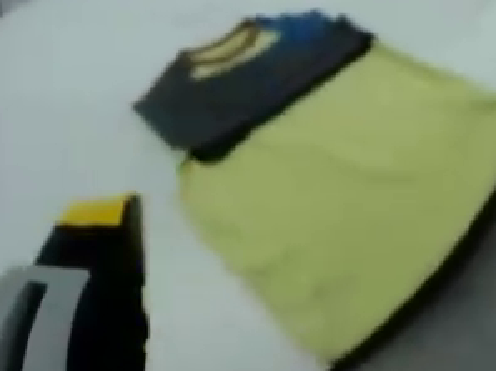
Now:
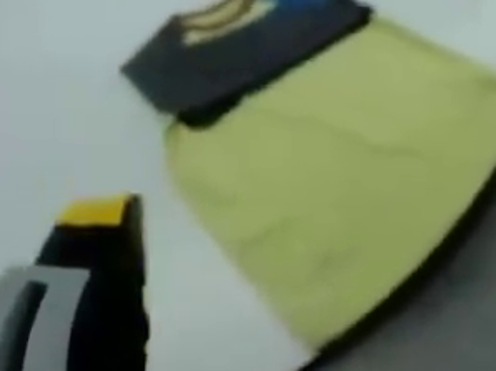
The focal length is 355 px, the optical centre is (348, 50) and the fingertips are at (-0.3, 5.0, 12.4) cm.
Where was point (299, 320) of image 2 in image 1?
[310, 339]
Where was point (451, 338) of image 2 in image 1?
[456, 350]
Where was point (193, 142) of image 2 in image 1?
[205, 177]
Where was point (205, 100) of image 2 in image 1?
[215, 136]
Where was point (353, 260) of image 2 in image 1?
[358, 283]
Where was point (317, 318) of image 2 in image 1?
[325, 338]
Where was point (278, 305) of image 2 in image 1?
[288, 326]
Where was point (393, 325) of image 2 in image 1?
[402, 339]
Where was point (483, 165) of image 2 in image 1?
[481, 189]
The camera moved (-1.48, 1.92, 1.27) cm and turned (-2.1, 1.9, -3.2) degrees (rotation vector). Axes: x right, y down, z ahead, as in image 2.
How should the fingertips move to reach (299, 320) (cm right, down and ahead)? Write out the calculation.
Same point in image 1: (310, 339)
Lens distortion: too large to triangulate
Depth ≈ 19.1 cm
Right of the camera ≈ -3.3 cm
Down from the camera ≈ 18.6 cm
Offset = (right, down, depth) − fingertips = (-3.3, 18.6, 19.1) − (-0.3, 5.0, 12.4) = (-3.0, 13.6, 6.7) cm
Is that point where the fingertips would close? no
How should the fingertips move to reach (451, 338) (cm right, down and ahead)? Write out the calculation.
Same point in image 1: (456, 350)
Lens distortion: too large to triangulate
Depth ≈ 18.4 cm
Right of the camera ≈ 7.5 cm
Down from the camera ≈ 20.7 cm
Offset = (right, down, depth) − fingertips = (7.5, 20.7, 18.4) − (-0.3, 5.0, 12.4) = (7.8, 15.7, 6.0) cm
Is that point where the fingertips would close? no
